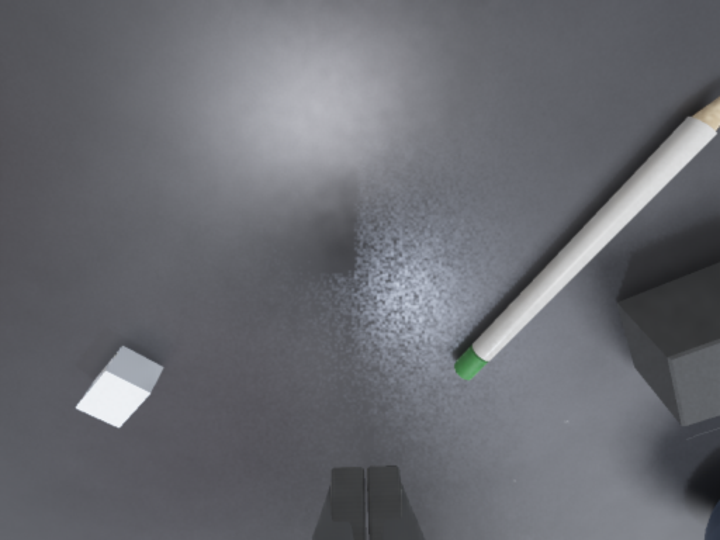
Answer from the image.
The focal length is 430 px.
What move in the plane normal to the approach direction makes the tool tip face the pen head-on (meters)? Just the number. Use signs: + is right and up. (+0.073, +0.054)
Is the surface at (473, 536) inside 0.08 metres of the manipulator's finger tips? no
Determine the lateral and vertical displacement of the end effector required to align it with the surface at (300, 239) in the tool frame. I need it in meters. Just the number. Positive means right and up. (-0.021, +0.050)
